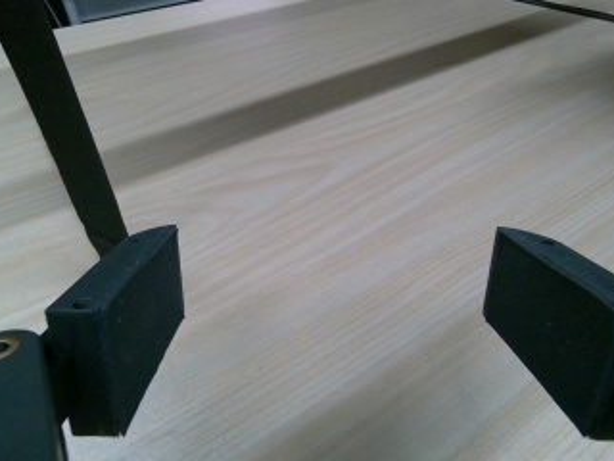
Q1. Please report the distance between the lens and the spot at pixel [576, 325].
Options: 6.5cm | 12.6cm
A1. 6.5cm

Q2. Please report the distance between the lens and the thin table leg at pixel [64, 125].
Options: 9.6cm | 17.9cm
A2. 9.6cm

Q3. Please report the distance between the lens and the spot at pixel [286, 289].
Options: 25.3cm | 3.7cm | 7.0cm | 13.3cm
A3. 13.3cm

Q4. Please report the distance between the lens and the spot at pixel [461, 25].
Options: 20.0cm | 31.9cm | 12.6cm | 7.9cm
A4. 31.9cm

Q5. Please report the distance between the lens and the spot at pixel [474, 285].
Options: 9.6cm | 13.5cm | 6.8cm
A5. 13.5cm

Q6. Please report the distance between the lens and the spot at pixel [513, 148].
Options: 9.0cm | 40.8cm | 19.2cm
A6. 19.2cm

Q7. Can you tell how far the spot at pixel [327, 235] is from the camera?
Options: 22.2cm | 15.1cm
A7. 15.1cm

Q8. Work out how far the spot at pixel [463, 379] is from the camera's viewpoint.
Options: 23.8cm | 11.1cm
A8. 11.1cm

